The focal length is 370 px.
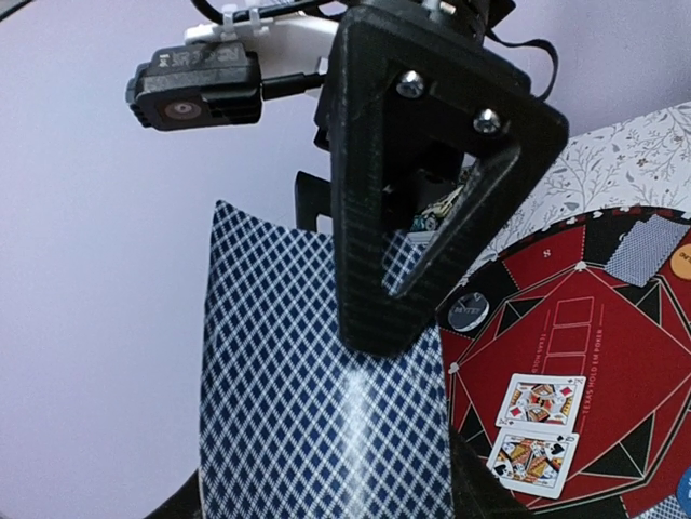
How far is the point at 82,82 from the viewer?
20.06 inches

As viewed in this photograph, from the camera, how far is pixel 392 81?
0.07 metres

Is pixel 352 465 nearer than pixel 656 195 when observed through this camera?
Yes

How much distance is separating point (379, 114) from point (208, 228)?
1.979 ft

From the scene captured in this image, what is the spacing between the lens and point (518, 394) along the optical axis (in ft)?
1.09

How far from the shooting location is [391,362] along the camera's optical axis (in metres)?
0.09

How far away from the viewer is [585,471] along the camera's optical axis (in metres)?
0.22

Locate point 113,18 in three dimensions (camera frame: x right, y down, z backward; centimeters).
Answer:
(-46.2, -47.6, -54.0)

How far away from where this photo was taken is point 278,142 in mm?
722

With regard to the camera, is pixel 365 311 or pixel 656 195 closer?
pixel 365 311

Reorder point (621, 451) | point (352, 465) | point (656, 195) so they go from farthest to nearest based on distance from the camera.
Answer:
point (656, 195)
point (621, 451)
point (352, 465)

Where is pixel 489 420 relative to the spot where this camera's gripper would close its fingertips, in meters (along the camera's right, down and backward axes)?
(0.153, 0.120, -0.243)

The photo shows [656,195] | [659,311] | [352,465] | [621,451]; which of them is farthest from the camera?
[656,195]

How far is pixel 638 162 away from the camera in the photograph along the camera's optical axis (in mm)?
410

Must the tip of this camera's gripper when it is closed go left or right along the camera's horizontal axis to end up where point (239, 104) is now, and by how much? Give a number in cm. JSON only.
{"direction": "left", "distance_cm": 4.0}

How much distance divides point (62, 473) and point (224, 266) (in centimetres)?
65.2

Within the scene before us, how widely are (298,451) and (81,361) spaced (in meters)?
0.59

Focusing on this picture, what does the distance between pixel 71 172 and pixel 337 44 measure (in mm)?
629

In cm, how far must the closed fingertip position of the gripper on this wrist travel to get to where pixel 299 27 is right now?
14.1

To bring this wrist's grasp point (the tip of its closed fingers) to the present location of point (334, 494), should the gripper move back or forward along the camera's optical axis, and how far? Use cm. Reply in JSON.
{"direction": "back", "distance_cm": 2.5}

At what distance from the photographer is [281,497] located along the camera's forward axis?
0.216ft

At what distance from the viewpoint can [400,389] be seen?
0.273ft

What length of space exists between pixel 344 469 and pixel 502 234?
21.54 inches

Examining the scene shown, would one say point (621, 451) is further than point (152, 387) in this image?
No

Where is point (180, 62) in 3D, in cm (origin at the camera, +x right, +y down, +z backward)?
(-6.0, -7.1, -11.5)

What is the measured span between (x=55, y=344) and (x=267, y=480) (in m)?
0.60

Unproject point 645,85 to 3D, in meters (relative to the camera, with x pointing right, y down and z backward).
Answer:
(0.541, -0.301, -0.455)
